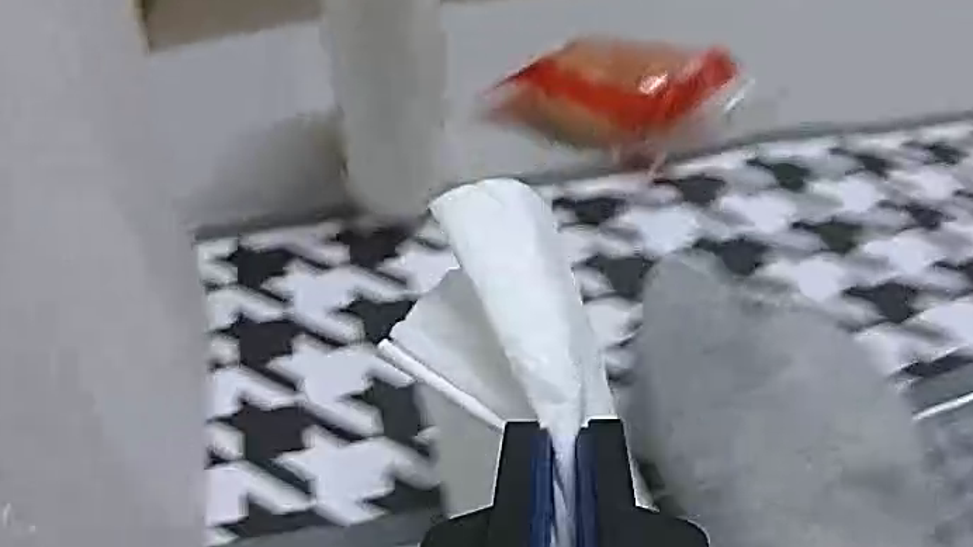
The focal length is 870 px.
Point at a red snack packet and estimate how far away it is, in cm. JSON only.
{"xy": [603, 90], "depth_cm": 30.4}
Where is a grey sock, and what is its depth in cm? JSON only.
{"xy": [775, 433], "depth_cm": 16.4}
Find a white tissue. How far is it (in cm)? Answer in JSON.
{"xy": [501, 338], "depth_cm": 13.3}
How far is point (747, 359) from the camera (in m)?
0.18
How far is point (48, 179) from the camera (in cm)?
11.8
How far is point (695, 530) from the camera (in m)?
0.09
